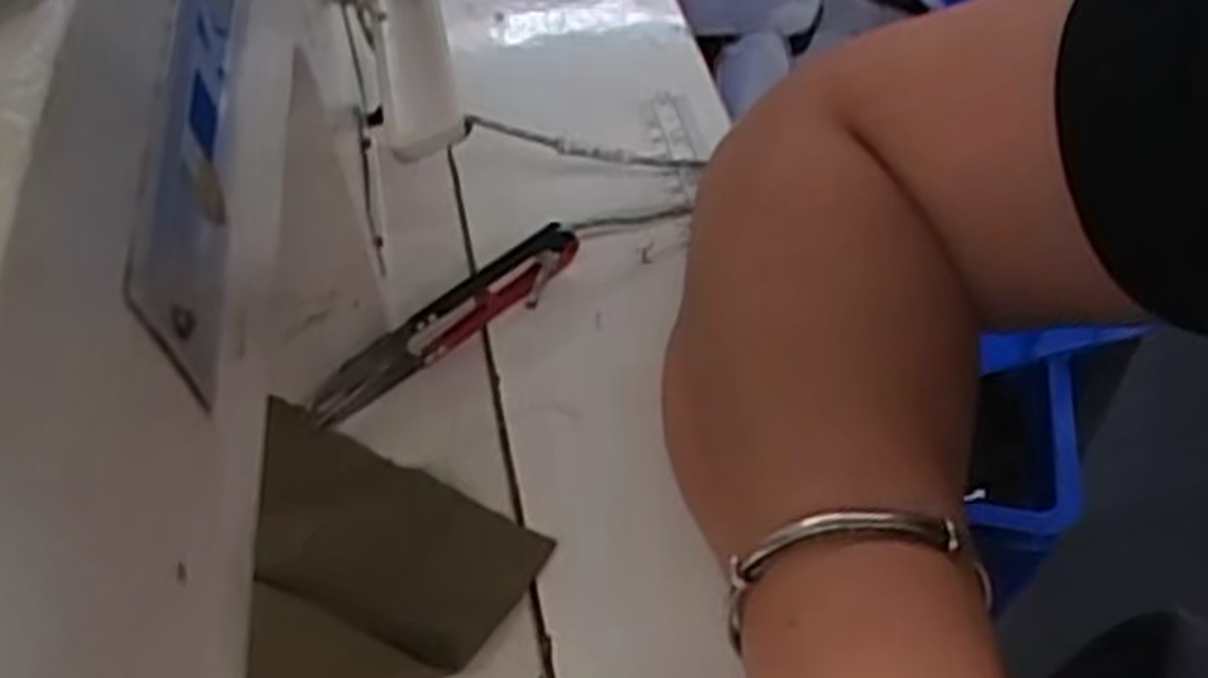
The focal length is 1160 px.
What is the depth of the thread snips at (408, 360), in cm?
38.3
